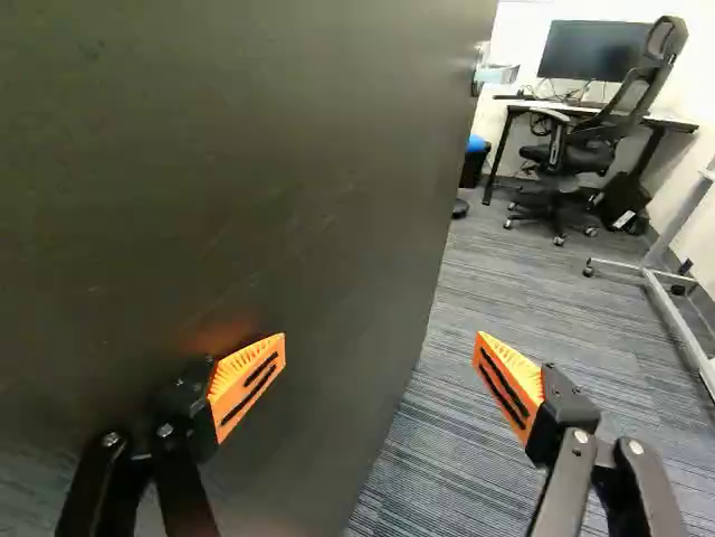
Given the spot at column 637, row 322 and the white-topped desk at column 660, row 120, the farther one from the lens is the white-topped desk at column 660, row 120.
